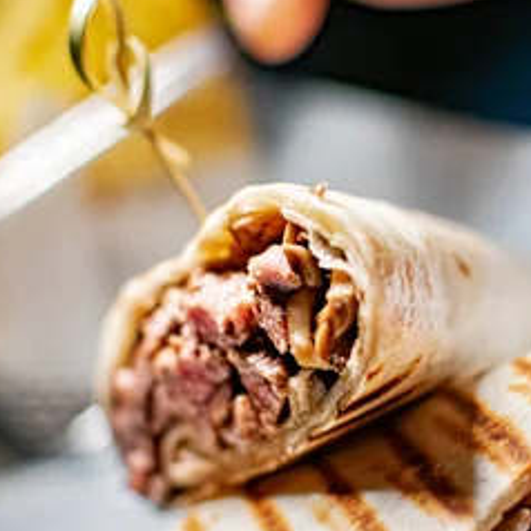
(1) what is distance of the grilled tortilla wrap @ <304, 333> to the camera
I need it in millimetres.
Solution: 417 millimetres
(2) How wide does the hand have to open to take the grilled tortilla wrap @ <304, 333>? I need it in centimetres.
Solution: 4.9 centimetres
